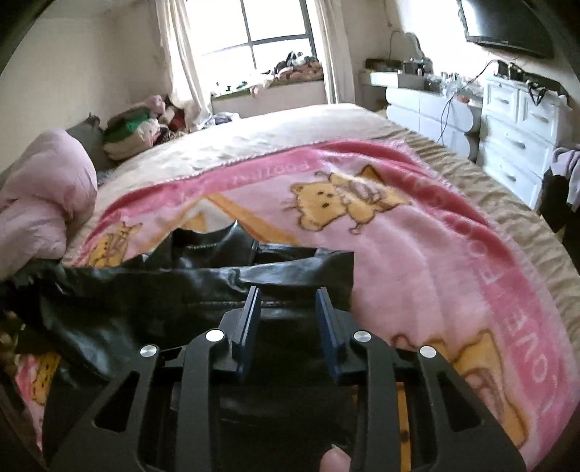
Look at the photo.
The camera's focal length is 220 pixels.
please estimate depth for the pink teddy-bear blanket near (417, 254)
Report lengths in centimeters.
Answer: Looks like 25.1 cm.
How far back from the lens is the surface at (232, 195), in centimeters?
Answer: Estimated at 47.9 cm.
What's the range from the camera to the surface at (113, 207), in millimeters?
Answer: Estimated at 589 mm.
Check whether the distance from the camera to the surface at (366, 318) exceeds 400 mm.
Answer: no
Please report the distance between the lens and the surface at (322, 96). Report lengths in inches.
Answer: 89.0 in, roughly.
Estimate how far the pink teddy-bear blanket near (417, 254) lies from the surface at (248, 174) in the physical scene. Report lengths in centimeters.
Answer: Roughly 43.9 cm in a straight line.
